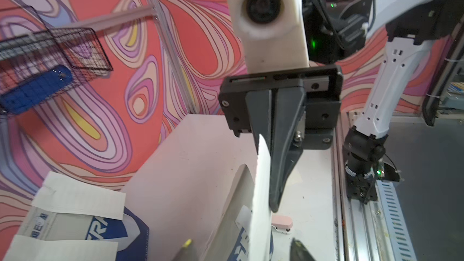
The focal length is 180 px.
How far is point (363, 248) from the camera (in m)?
0.410
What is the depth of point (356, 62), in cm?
64.8
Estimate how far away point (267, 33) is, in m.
0.105
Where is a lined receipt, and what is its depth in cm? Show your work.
Pixel: (65, 195)
Opposite edges: (76, 213), (85, 183)
Size in the image = sqrt((85 - 76)^2 + (213 - 183)^2) = 31 px
Physical size ≈ 6.2 cm
Distance from the camera = focal length * physical size / size in the image = 180 * 6.2 / 31 = 36.0 cm
